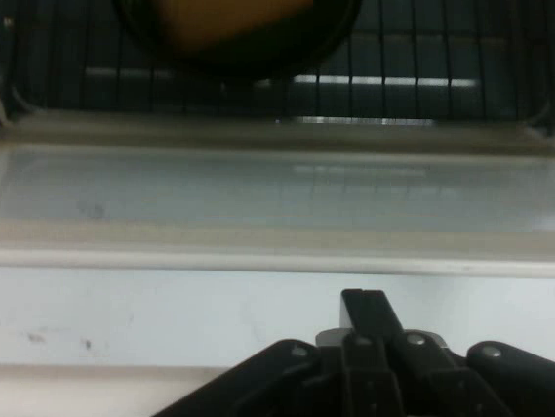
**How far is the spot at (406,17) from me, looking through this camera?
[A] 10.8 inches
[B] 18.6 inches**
[B] 18.6 inches

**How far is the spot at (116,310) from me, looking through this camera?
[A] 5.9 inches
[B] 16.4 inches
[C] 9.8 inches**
[B] 16.4 inches

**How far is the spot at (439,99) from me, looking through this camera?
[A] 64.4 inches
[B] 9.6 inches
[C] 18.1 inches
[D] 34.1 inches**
[C] 18.1 inches

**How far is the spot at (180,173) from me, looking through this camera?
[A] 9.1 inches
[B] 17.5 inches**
[B] 17.5 inches

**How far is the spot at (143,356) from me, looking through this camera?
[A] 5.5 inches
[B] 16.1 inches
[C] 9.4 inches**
[B] 16.1 inches

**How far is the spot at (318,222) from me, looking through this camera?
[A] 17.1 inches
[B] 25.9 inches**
[A] 17.1 inches

